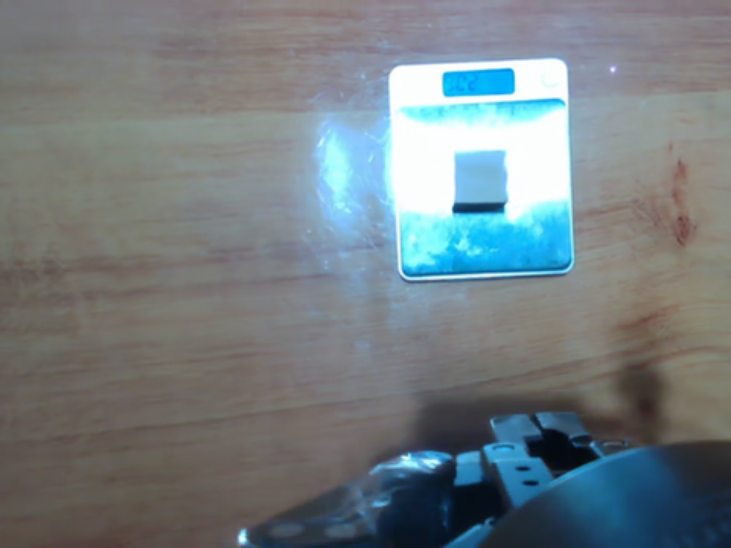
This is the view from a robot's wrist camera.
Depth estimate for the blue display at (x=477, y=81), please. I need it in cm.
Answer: About 40.8 cm
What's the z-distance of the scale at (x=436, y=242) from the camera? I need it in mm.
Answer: About 408 mm
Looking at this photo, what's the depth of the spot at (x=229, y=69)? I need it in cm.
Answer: About 43.0 cm
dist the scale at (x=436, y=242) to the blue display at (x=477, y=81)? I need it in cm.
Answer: About 9.9 cm
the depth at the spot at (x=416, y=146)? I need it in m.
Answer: About 0.409 m
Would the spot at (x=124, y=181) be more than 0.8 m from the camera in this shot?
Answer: No
